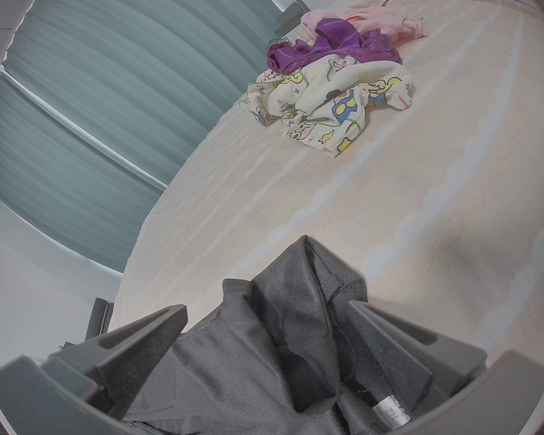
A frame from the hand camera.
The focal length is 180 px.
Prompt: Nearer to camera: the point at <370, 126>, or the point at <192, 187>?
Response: the point at <370, 126>

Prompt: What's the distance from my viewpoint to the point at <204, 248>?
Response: roughly 268mm

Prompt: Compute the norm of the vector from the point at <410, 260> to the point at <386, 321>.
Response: roughly 48mm

